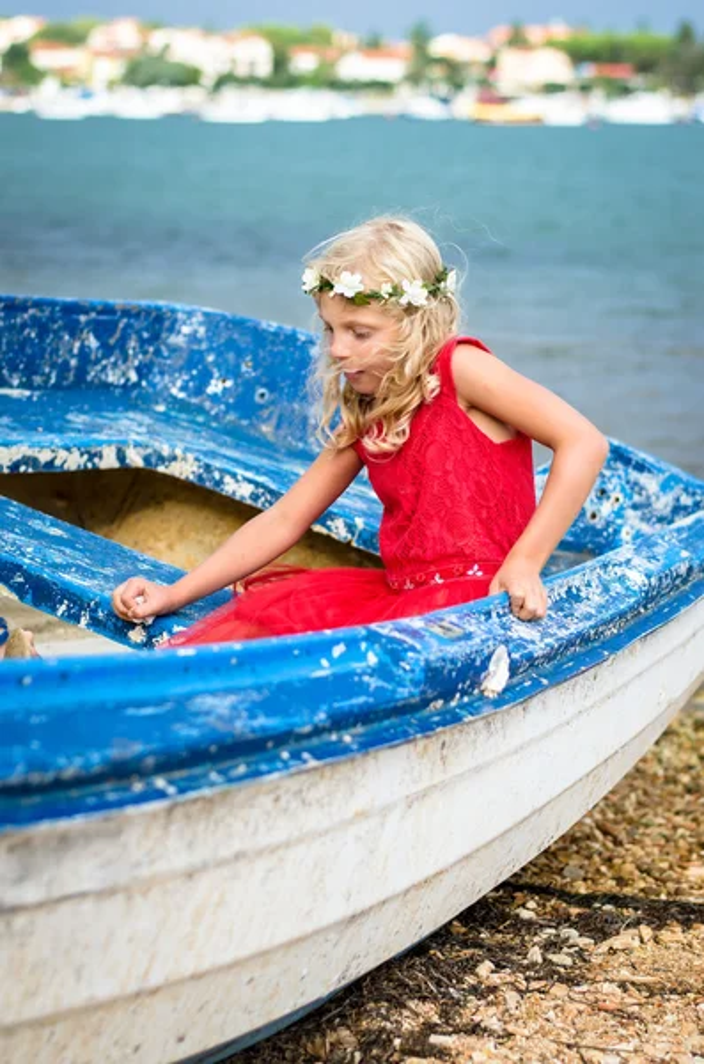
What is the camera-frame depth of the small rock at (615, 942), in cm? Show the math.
Opposite edges: (595, 950), (640, 936)
Real span across the line of sight ≈ 9.9 cm
Span in pixels = sqrt((640 - 595)^2 + (950 - 936)^2) = 47 px
Focal length ≈ 1550 px
Distance = focal length * real span / span in pixels = 1550 * 9.9 / 47 = 326.5 cm
